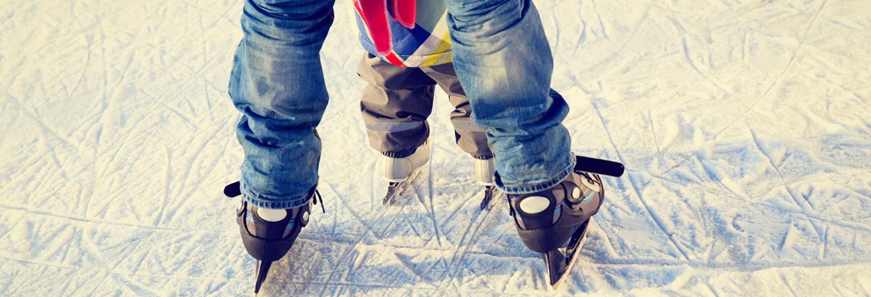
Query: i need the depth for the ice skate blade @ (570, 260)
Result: Approx. 1.82 m.
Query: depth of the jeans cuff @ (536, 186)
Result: Approx. 1.66 m.
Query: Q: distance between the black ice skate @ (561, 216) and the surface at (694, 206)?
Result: Approx. 0.37 m.
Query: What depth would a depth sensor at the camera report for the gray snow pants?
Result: Approx. 1.89 m.
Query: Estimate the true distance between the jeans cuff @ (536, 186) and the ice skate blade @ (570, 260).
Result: Approx. 0.23 m.
